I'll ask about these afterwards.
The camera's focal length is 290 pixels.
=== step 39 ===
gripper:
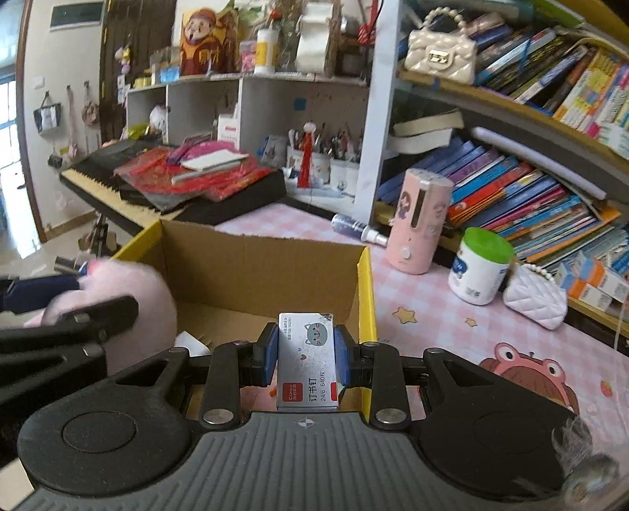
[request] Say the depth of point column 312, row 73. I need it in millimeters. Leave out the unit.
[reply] 465
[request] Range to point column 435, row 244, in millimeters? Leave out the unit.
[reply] 451
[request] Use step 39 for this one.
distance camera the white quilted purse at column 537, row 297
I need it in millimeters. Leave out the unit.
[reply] 358
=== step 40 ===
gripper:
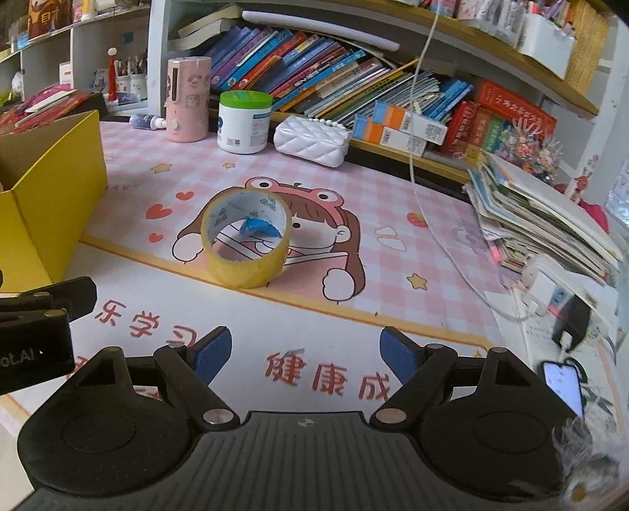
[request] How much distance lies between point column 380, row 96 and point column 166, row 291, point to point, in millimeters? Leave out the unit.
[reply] 525
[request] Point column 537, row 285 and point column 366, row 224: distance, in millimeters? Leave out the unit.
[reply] 252
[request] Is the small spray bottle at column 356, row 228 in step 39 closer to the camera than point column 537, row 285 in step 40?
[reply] no
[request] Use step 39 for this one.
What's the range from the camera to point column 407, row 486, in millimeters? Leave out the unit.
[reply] 36
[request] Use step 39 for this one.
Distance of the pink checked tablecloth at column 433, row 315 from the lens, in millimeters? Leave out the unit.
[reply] 389
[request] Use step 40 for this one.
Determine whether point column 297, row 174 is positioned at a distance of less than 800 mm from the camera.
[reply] yes
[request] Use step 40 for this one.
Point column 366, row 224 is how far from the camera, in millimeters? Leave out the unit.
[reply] 382
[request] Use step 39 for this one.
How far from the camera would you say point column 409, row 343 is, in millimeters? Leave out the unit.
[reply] 339
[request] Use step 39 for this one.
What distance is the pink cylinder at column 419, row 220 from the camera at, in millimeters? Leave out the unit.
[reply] 421
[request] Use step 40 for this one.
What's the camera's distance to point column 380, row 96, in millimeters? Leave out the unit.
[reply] 510
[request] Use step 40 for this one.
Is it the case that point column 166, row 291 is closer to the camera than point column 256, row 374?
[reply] no
